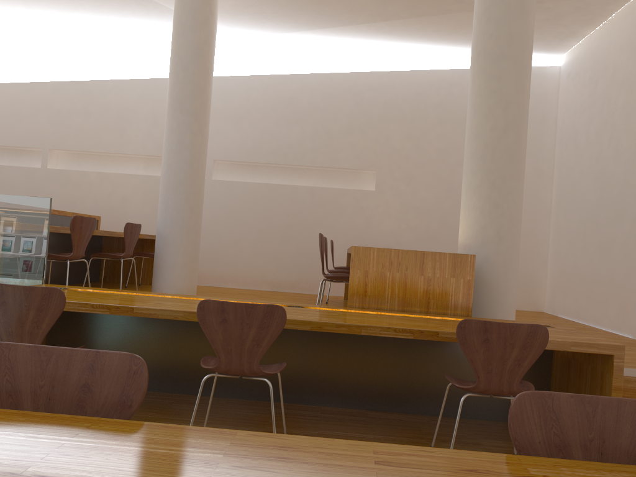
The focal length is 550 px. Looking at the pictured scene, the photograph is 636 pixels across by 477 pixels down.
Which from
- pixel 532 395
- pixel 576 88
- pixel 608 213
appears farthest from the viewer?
pixel 576 88

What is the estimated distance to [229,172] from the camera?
7.37 metres

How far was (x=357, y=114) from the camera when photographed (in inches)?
279

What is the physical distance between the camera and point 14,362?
1164 mm

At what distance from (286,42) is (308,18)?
2.84ft

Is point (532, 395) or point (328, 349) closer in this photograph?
point (532, 395)

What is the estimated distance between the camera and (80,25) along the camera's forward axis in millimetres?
7147

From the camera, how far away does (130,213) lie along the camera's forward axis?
7.19 m

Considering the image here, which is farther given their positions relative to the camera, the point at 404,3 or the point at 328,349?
the point at 404,3

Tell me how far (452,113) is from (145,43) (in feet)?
13.7

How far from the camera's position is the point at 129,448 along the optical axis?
2.87ft

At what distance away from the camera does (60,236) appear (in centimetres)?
567

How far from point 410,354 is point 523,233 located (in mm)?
4236

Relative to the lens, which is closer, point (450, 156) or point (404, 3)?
point (404, 3)

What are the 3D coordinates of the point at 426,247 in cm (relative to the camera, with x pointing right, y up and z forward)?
(138, -11, 701)

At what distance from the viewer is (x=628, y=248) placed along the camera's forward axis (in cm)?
501

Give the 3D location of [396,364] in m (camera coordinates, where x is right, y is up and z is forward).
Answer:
(0.47, -0.76, 3.32)

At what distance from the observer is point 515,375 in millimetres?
2356

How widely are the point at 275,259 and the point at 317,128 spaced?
1.78 metres

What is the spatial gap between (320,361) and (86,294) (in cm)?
140

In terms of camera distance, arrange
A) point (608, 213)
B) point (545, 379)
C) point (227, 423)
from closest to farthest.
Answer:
1. point (227, 423)
2. point (545, 379)
3. point (608, 213)

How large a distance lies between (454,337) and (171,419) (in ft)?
4.99

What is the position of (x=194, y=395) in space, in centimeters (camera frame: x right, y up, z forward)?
(-75, -96, 335)
